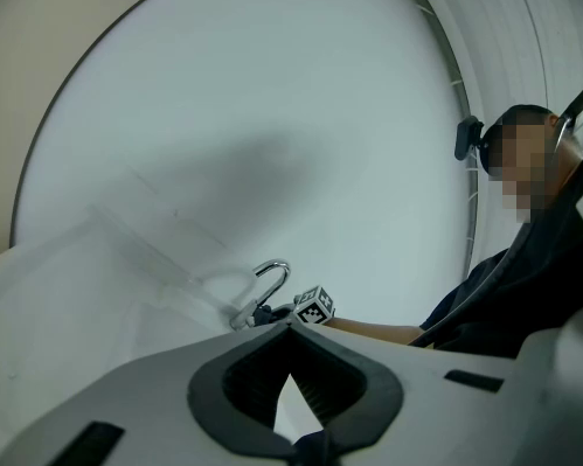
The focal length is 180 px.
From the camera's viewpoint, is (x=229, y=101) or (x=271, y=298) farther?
(x=271, y=298)

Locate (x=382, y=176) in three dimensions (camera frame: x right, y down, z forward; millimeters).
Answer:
(377, -234, 672)

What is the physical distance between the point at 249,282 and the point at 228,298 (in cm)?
8.8

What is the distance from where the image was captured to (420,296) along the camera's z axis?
1311mm

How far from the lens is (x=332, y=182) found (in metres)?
0.573

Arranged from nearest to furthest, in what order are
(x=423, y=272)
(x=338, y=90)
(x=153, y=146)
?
(x=153, y=146)
(x=338, y=90)
(x=423, y=272)

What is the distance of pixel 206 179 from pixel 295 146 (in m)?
0.263

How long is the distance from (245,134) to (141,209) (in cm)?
32.5

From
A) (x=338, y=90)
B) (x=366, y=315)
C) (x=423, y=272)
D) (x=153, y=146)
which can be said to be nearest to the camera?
(x=153, y=146)

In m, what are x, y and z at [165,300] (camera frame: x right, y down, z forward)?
(-0.307, 0.164, 0.357)

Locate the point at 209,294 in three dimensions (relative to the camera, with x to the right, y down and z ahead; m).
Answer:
(-0.248, 0.187, 0.487)

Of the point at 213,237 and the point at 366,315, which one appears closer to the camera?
the point at 213,237

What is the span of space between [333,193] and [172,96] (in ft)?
1.778

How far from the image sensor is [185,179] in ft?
1.271

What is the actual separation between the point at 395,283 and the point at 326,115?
99.7 cm

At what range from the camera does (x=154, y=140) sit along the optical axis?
1.077 ft

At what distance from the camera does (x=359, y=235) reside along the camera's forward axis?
70.1cm

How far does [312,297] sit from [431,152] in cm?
106.5

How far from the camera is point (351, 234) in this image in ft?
2.222

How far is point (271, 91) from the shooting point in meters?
0.407

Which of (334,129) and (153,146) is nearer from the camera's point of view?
(153,146)

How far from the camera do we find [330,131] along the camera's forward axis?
51.6 centimetres

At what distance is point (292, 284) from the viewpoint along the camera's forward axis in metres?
0.628
